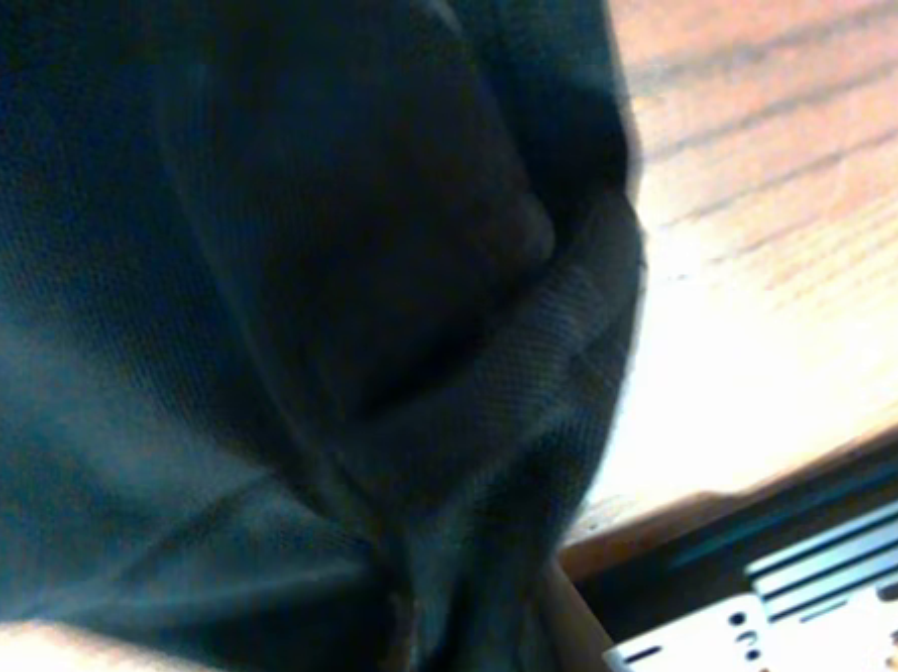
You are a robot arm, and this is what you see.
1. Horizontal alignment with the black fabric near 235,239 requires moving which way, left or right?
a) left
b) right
a) left
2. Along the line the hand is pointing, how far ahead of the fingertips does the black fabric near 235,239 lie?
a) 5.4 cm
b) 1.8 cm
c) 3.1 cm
a) 5.4 cm
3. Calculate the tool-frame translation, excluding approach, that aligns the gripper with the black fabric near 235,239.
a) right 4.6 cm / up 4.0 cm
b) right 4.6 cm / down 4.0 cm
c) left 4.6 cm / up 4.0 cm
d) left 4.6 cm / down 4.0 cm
c) left 4.6 cm / up 4.0 cm
